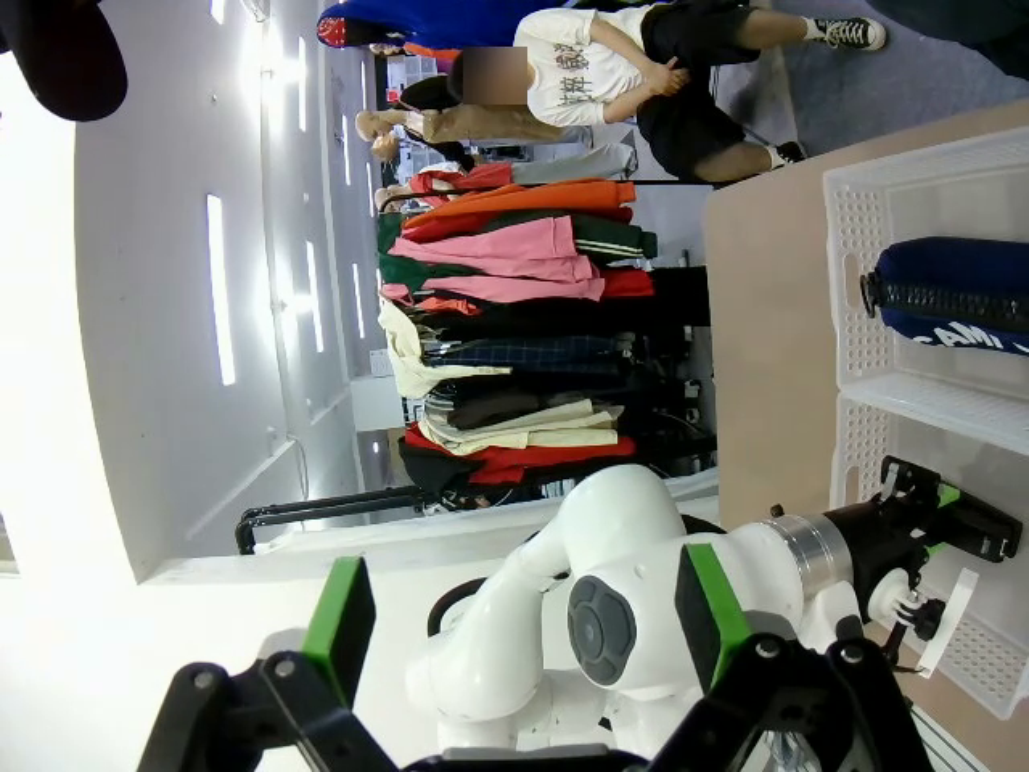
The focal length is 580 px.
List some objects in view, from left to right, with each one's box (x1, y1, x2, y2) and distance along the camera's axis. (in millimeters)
black clothing rack: [235, 180, 717, 555], 2098 mm
cream garment: [378, 301, 511, 397], 1966 mm
pink garment: [379, 283, 413, 306], 1931 mm
pink garment: [389, 216, 600, 281], 1738 mm
orange garment: [404, 180, 635, 232], 1808 mm
red garment: [404, 425, 637, 484], 2077 mm
red garment: [404, 206, 633, 243], 1822 mm
orange garment: [408, 162, 511, 207], 3145 mm
orange garment: [415, 298, 482, 315], 1858 mm
cream garment: [418, 399, 622, 455], 1992 mm
pink garment: [423, 275, 605, 302], 1780 mm
cream garment: [513, 6, 651, 127], 1938 mm
red garment: [600, 269, 656, 301], 1856 mm
white plastic basket: [825, 127, 1029, 455], 354 mm
white plastic basket: [831, 396, 1029, 719], 345 mm
navy blue bag: [860, 236, 1029, 355], 347 mm

